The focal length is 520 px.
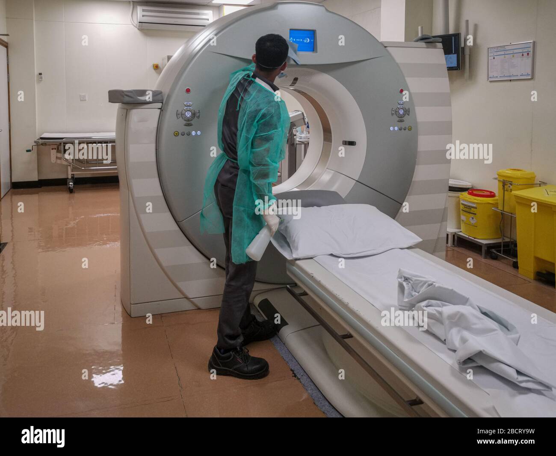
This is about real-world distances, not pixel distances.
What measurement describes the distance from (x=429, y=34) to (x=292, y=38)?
7.83ft

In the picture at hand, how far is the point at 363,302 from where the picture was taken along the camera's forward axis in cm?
180

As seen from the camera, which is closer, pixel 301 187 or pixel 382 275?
pixel 382 275

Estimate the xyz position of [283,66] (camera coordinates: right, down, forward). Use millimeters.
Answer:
(23, -650, 2094)

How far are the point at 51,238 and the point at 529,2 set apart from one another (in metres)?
3.90

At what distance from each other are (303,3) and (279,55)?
70 cm

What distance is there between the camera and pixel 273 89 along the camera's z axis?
6.84ft

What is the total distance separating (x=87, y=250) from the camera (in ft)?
12.5

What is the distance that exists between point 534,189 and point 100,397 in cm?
283

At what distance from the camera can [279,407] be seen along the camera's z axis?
6.19 ft

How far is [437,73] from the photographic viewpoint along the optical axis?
2922mm

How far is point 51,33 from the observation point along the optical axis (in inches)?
246

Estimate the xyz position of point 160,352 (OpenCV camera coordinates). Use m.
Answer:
(-0.52, 0.55, 2.31)

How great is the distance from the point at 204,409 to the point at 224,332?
339 millimetres

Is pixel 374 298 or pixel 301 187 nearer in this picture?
pixel 374 298

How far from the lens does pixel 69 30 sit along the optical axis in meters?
6.33

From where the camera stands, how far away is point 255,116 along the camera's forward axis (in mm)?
1957

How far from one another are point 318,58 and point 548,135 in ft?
6.24

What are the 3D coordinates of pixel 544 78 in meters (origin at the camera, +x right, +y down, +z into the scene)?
(1.79, -1.01, 3.50)

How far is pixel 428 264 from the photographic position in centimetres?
212
